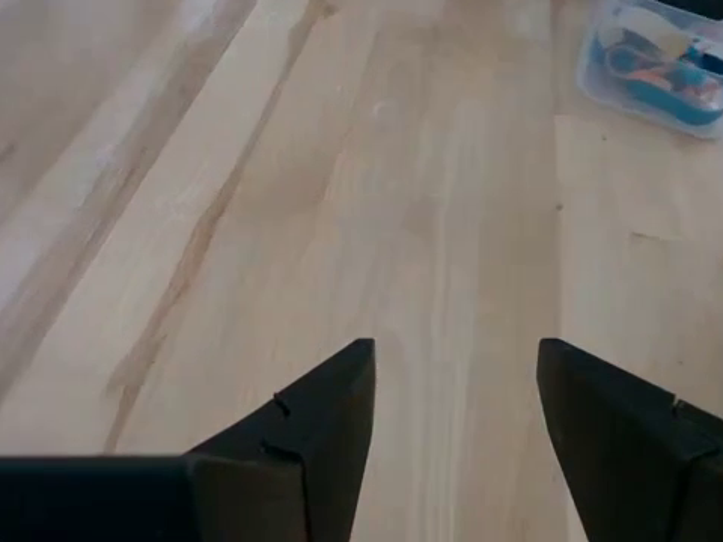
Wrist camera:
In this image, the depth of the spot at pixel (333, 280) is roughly 9.7 in.
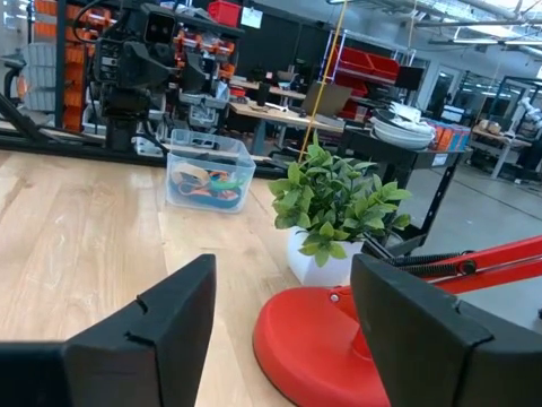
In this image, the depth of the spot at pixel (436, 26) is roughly 200.6 in.
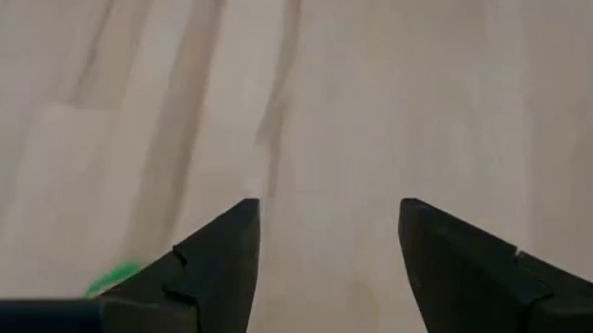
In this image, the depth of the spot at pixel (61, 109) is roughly 9.2 in.
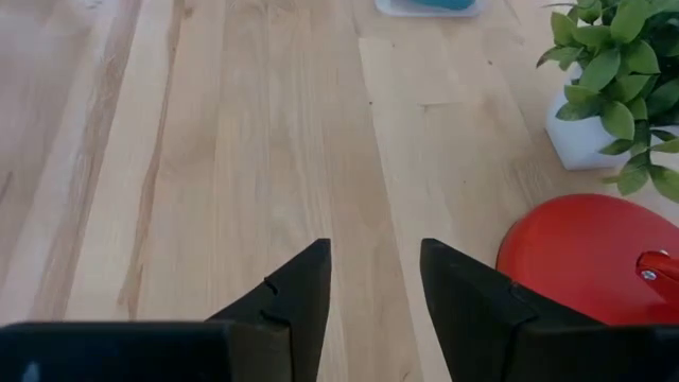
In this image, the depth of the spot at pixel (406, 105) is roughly 12.5 in.
